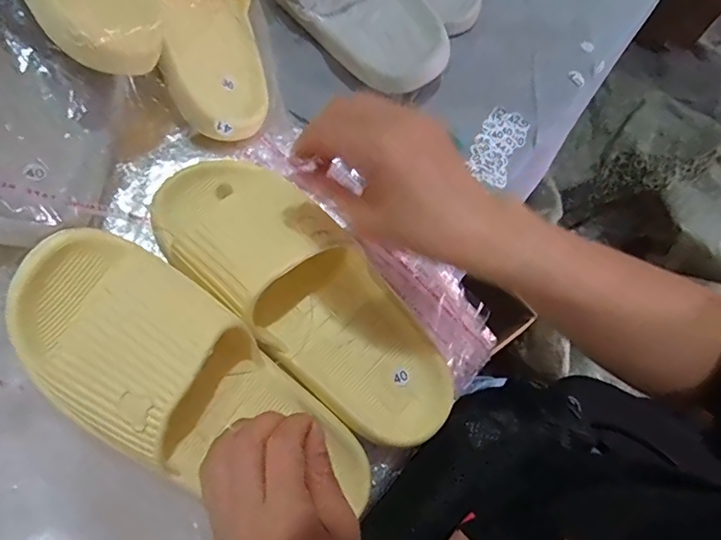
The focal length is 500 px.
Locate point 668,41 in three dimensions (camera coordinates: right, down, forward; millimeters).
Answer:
(867, -646, 1438)

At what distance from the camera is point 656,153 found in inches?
35.45

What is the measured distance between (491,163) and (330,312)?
20.8cm

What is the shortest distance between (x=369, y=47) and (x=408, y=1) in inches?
2.36

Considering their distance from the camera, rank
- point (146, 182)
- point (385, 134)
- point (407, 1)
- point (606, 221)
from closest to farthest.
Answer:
point (385, 134)
point (146, 182)
point (407, 1)
point (606, 221)

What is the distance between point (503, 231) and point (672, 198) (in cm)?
80.1

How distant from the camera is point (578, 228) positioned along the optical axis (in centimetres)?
108.1

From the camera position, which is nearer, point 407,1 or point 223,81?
point 223,81

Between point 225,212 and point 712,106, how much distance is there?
1.638 meters

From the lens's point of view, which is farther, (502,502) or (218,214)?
(502,502)

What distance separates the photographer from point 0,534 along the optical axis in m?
0.297

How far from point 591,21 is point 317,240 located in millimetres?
391

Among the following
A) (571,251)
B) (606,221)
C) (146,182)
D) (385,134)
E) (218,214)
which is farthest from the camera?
(606,221)

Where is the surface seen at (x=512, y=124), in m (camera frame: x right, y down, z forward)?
(0.138, -0.133, 0.461)

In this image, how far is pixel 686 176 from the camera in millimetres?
897

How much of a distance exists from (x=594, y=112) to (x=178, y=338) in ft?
3.020

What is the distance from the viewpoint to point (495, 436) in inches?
15.84

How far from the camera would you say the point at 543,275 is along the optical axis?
28.4 centimetres

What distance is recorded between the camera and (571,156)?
3.162 feet

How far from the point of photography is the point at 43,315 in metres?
0.281

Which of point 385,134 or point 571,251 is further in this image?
point 571,251

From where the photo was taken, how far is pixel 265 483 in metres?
0.236

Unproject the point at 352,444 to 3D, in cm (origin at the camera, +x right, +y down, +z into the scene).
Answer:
(-0.6, 11.9, 33.8)
